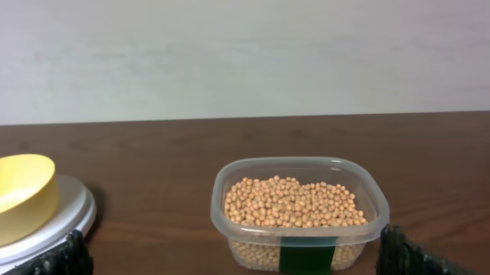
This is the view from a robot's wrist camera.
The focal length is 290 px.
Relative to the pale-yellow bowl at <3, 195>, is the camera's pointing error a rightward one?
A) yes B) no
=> A) yes
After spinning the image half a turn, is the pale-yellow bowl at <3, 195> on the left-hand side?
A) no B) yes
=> A) no
